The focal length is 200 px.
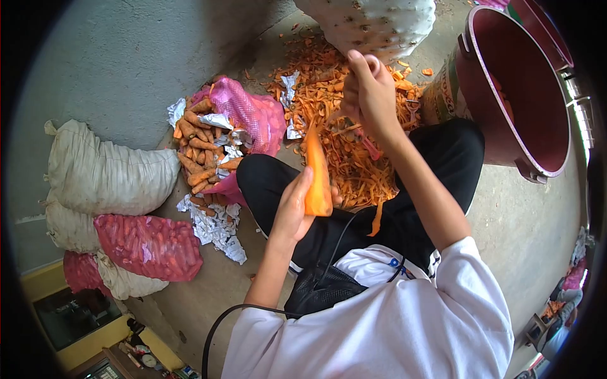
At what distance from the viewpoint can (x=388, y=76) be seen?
0.681 ft

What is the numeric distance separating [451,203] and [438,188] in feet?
0.110

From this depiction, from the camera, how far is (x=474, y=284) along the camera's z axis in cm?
15.9

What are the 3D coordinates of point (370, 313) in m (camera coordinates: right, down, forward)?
(0.094, 0.177, 0.226)

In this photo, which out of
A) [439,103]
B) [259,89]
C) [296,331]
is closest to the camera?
[296,331]

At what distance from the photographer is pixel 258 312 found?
0.303m

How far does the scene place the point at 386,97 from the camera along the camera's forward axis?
20.6cm

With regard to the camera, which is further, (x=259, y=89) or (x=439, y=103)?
(x=259, y=89)

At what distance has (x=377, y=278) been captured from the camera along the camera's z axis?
0.323 metres

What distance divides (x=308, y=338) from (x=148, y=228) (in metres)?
0.992

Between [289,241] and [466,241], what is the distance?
0.284 m

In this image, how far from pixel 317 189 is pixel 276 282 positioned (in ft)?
0.615

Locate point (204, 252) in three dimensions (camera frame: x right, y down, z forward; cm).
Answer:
(-61.5, 38.4, 104.3)

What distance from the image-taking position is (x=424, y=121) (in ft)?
2.080

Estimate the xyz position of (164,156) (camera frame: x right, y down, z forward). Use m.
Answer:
(-0.797, -0.193, 0.882)

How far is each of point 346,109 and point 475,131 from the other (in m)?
0.271

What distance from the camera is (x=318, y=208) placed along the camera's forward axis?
11.52 inches

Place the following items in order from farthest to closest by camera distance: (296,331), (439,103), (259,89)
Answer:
1. (259,89)
2. (439,103)
3. (296,331)

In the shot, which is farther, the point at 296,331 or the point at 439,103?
the point at 439,103

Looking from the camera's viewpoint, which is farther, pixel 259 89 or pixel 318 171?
pixel 259 89

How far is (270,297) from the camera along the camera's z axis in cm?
32.6

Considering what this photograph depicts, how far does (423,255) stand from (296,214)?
276 millimetres

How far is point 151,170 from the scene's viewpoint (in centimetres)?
76.9
